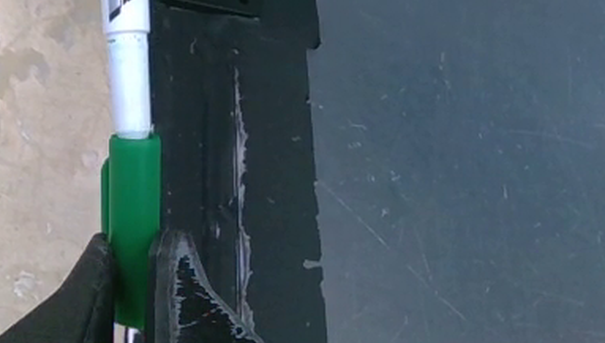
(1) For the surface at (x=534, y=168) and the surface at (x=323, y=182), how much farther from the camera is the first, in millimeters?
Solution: 95 mm
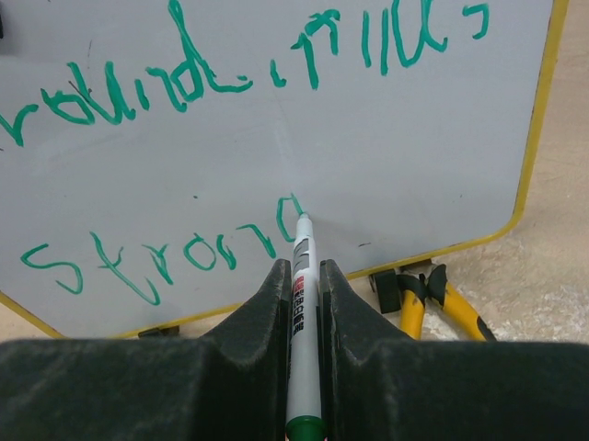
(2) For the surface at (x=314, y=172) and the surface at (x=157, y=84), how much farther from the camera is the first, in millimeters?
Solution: 36 mm
